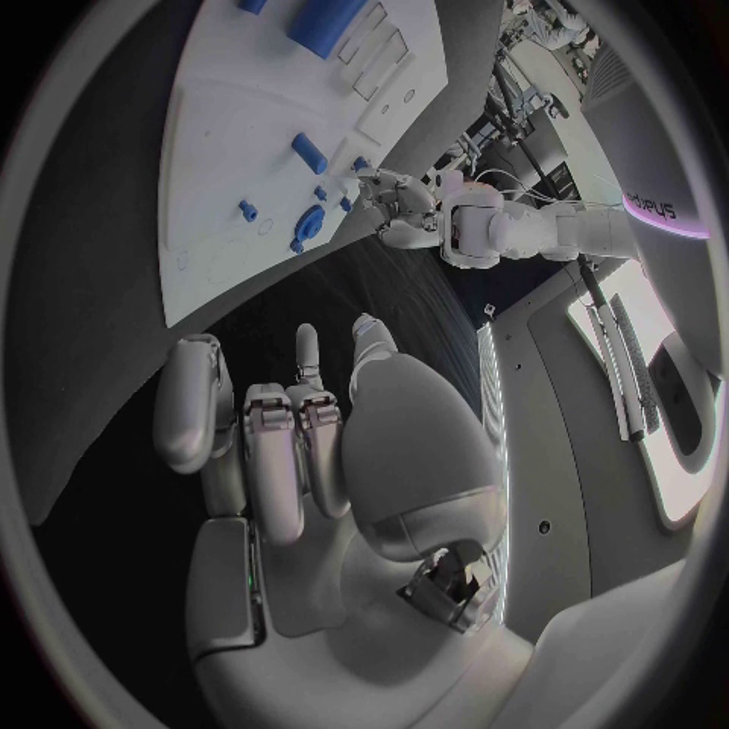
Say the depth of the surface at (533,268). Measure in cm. Roughly 220.4 centimeters.
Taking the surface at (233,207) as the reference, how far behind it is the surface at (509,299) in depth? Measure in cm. Roughly 238.8 centimeters.
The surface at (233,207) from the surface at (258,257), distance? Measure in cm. Roughly 12.9 centimeters.
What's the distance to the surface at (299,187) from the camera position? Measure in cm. Roughly 22.0 centimeters.
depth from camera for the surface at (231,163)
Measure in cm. Roughly 11.2 centimeters.
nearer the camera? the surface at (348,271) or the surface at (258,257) The surface at (258,257).
